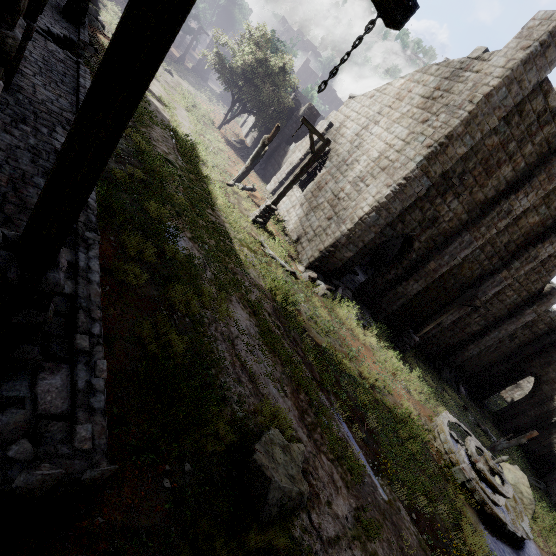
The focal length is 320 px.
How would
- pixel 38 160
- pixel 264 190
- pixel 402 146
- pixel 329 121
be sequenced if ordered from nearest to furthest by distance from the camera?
pixel 38 160 < pixel 402 146 < pixel 329 121 < pixel 264 190

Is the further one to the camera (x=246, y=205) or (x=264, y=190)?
(x=264, y=190)

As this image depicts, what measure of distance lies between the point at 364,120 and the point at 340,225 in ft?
24.2

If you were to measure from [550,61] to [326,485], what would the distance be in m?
15.3

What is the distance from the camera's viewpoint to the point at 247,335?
7.85 metres

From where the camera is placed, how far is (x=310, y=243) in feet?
54.3

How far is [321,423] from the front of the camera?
7.35 metres

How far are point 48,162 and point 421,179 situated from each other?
503 inches

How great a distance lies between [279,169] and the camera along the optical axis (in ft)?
79.2

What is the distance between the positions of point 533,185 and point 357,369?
11799 mm

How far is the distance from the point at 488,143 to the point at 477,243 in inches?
190

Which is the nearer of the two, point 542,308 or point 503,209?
point 503,209

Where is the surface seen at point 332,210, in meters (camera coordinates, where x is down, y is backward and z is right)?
(-3.40, -16.50, 2.77)

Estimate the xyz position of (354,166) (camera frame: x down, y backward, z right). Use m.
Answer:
(-5.73, -16.89, 3.95)

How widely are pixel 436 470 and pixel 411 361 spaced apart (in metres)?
7.96

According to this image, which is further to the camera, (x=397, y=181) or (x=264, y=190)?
(x=264, y=190)

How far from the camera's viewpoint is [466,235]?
1571 cm

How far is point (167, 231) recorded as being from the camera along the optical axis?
29.3 ft

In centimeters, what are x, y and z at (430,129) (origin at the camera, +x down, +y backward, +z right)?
(-595, -1327, 614)

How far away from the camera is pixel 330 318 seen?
12497mm

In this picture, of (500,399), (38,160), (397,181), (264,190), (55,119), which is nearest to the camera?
(38,160)

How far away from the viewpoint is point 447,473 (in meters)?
9.93

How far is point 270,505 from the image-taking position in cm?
480
